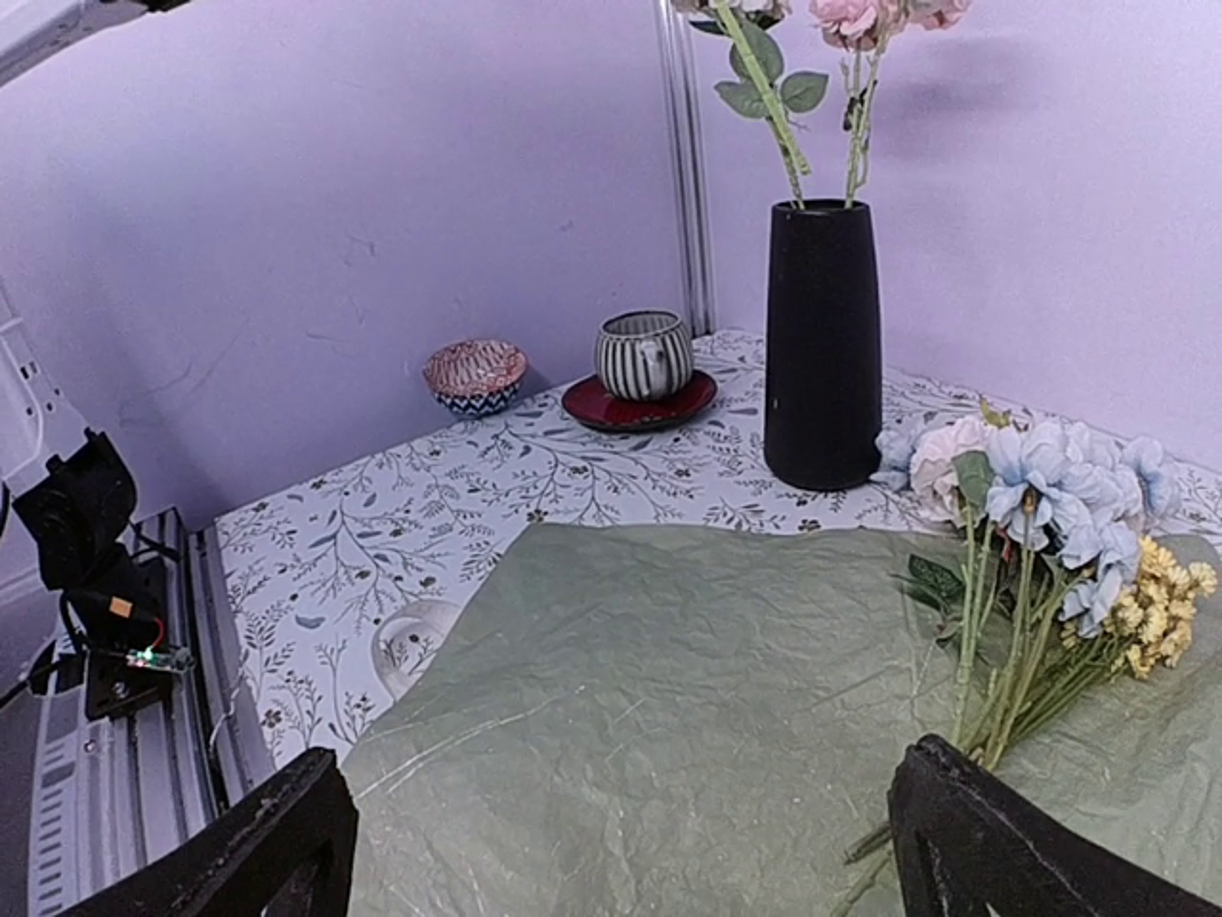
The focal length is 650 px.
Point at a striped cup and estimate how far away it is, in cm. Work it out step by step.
Pixel: (646, 363)
Edges: (596, 356), (692, 356)
Size in the image = 692 − 596 = 96 px
Real size ≈ 9.5 cm
Distance = focal length × real size ÷ size in the image = 650 × 9.5 ÷ 96 = 64.3 cm
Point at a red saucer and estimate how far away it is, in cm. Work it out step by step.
Pixel: (596, 409)
Edges: (564, 407), (713, 399)
Size in the image = √((713 − 564)² + (407 − 399)²) = 149 px
Real size ≈ 15.1 cm
Distance = focal length × real size ÷ size in the image = 650 × 15.1 ÷ 149 = 65.9 cm
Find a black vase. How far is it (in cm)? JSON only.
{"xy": [825, 325], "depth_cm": 42.8}
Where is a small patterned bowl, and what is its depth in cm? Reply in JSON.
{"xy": [472, 377], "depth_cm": 70.6}
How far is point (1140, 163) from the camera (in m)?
0.391
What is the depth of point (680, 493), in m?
0.510
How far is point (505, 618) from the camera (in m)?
0.382
